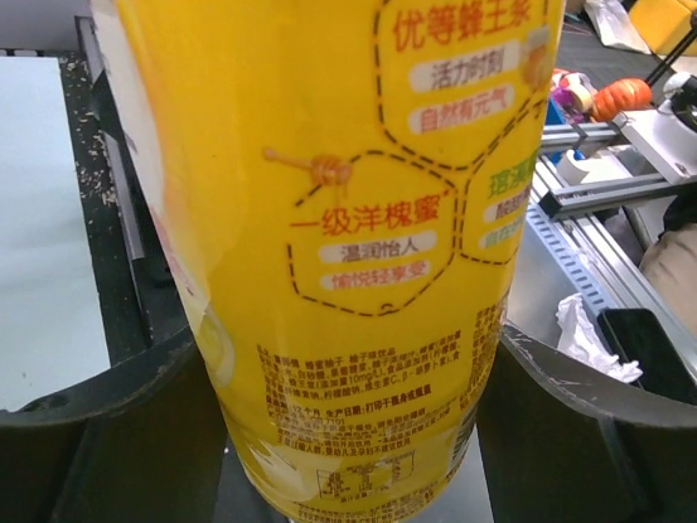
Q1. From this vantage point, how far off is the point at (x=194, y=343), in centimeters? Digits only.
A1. 10.8

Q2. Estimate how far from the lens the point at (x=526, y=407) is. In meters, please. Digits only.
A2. 0.091

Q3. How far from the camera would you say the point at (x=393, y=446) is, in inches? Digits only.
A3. 3.8

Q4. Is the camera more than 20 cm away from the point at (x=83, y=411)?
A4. No

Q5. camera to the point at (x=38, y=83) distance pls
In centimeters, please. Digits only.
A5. 53.6

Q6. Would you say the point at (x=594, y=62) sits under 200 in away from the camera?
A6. Yes

